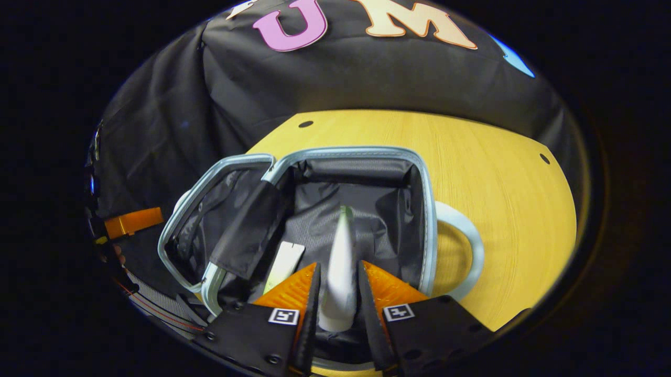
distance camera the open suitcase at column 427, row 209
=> 172 mm
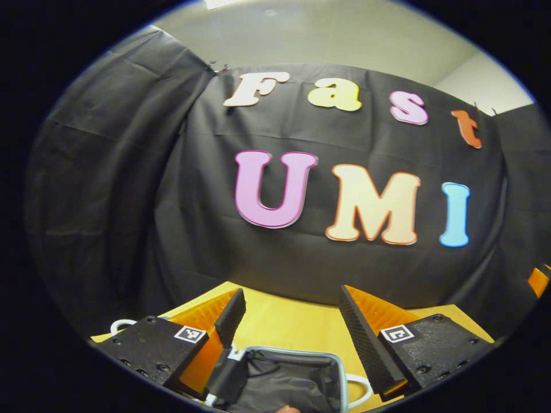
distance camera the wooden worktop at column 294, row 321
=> 485 mm
